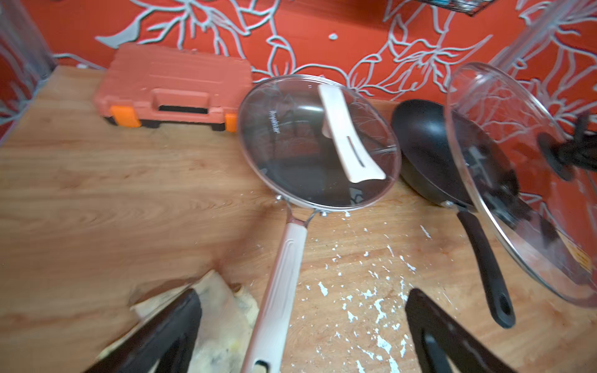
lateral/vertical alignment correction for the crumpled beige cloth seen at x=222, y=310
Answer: In the wrist camera view, aligning the jaws with the crumpled beige cloth seen at x=222, y=310 takes a move of 4.0 in to the left and 6.8 in down.
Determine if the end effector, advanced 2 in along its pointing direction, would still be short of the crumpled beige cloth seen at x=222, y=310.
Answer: Yes.
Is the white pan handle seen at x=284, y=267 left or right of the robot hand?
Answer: For alignment with the white pan handle seen at x=284, y=267, the direction of travel is left.
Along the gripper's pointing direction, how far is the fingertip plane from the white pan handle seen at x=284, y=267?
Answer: The gripper's remaining advance to be level with the white pan handle seen at x=284, y=267 is 4.0 in.
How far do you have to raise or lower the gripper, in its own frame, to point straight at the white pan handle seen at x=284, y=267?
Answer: For the arm to point straight at the white pan handle seen at x=284, y=267, its up/down shift in the gripper frame is 3.7 in down.
